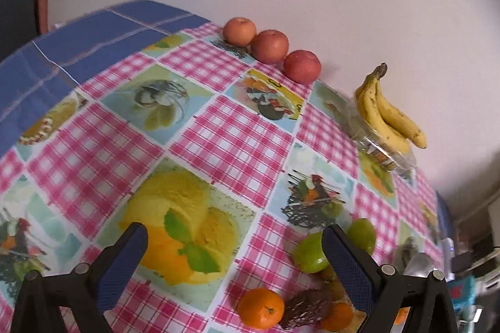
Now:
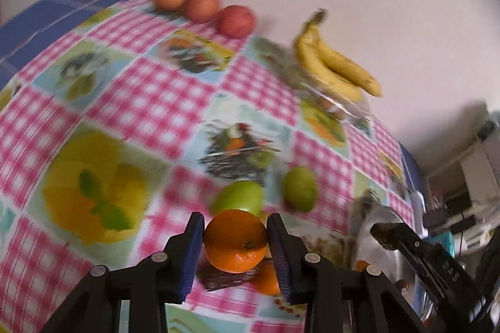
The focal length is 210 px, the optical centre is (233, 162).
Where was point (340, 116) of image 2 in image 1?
[390, 167]
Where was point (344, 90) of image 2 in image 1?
[396, 143]
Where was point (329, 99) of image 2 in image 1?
[384, 152]
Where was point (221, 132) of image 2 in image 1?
[299, 183]
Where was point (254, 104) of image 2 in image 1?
[324, 156]
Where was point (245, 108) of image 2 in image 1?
[317, 160]
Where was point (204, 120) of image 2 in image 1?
[284, 170]
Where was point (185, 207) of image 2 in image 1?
[268, 254]
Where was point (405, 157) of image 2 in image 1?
[439, 203]
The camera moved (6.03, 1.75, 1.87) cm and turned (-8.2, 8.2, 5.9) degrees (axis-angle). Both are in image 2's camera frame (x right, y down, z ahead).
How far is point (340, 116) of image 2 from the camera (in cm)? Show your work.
In image 1: (390, 167)
Lens distortion: too large to triangulate
Estimated depth ≈ 35.5 cm
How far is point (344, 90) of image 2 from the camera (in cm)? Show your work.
In image 1: (396, 143)
Lens distortion: too large to triangulate
Estimated depth ≈ 31.6 cm
